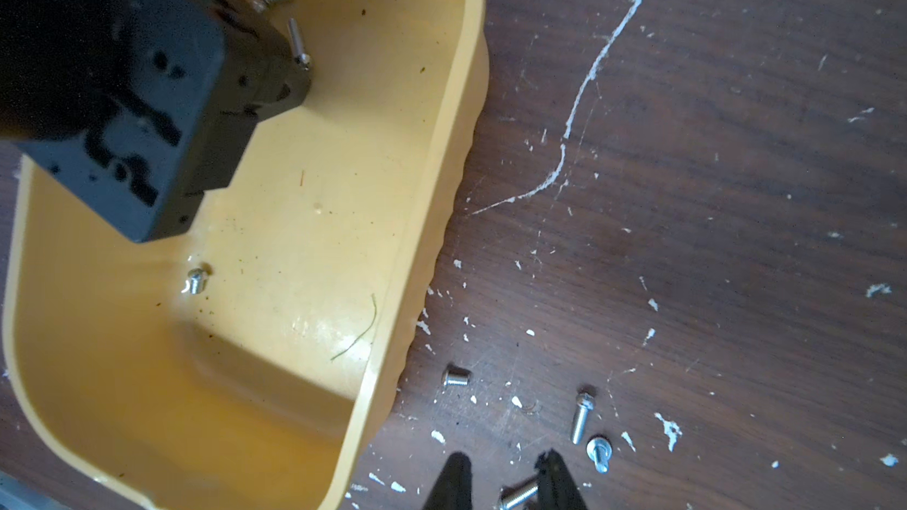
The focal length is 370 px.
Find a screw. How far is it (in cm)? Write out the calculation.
Pixel: (586, 403)
Opposite edges: (579, 443), (586, 392)
Span in pixels = sqrt((586 - 579)^2 + (443 - 392)^2) = 51 px
Physical span ≈ 2.5 cm
Distance = focal length * physical span / span in pixels = 370 * 2.5 / 51 = 18.1 cm
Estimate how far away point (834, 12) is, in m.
0.154
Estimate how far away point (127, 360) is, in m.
0.187
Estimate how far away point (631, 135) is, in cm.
17.1
